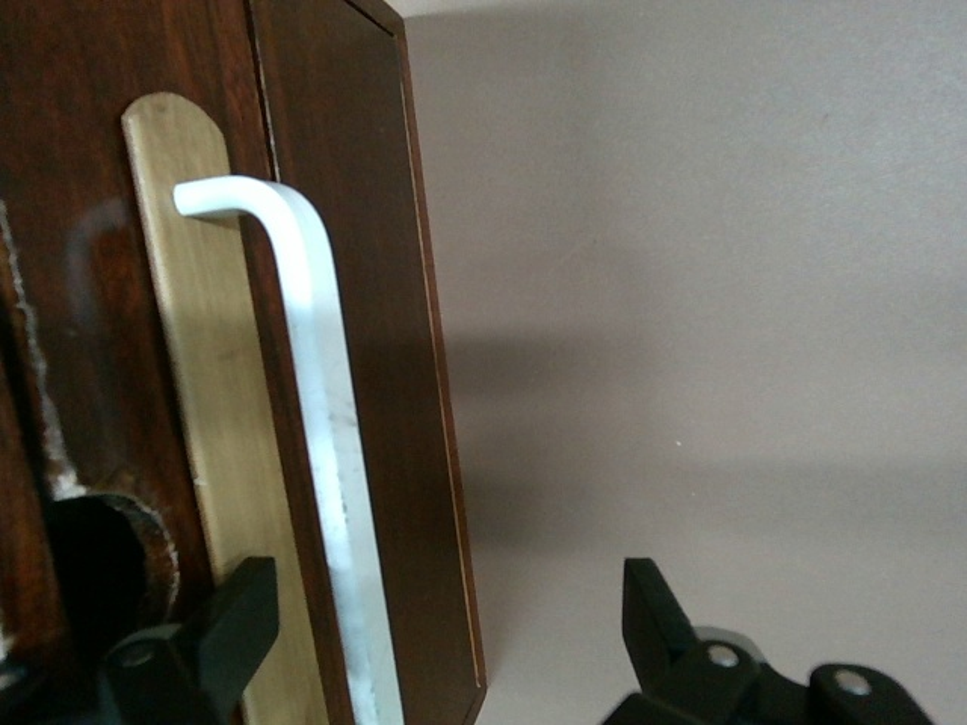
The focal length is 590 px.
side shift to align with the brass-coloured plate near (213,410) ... Left 5 centimetres.
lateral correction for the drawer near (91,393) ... Left.
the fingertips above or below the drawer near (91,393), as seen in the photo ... Below.
